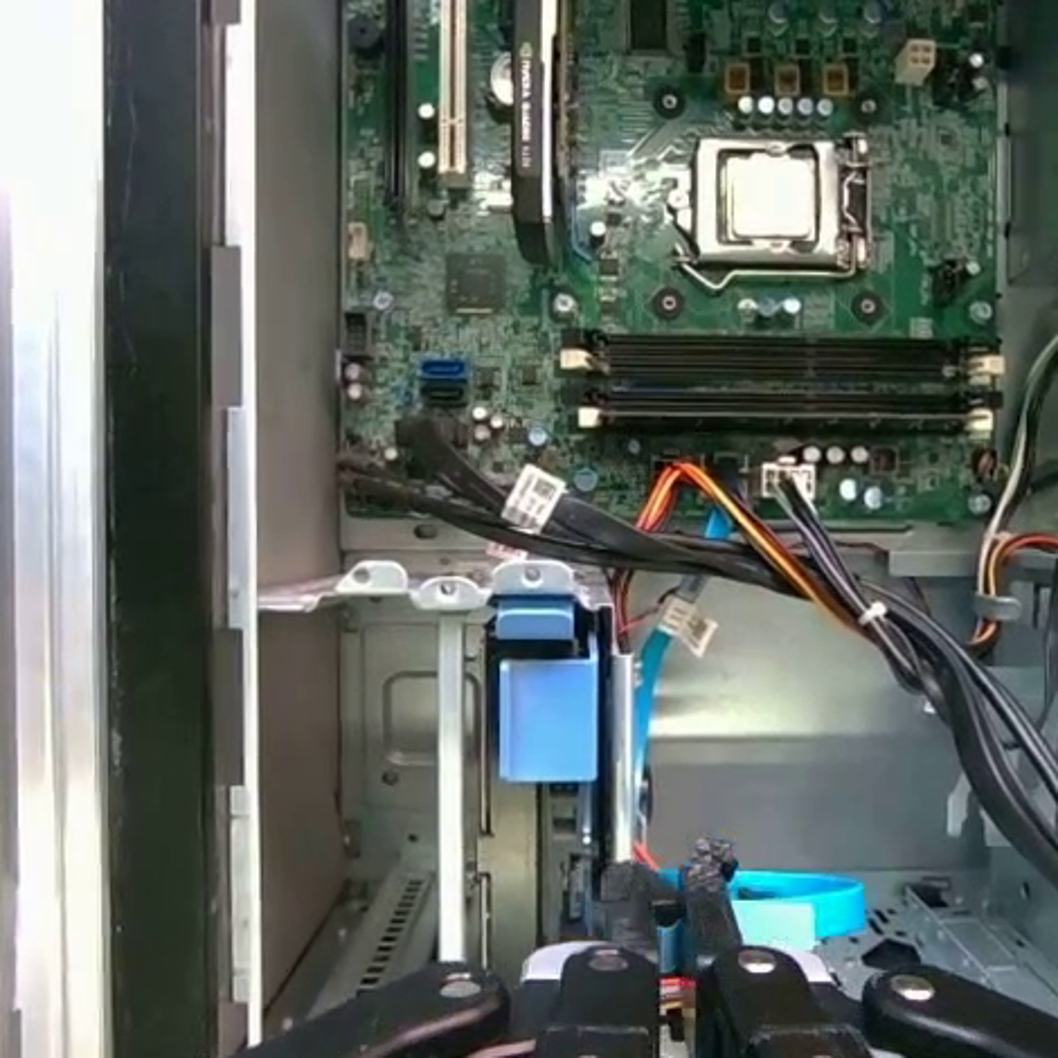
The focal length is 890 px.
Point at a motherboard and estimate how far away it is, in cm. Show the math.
Pixel: (660, 230)
Opposite edges: (345, 262), (996, 262)
Span in the image = 996 - 345 = 651 px
Real span ≈ 24.4 cm
Depth = focal length × real span / span in the image = 890 × 24.4 / 651 = 33.4 cm
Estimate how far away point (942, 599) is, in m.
0.349
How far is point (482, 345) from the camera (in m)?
0.329
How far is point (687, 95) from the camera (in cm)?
33.1
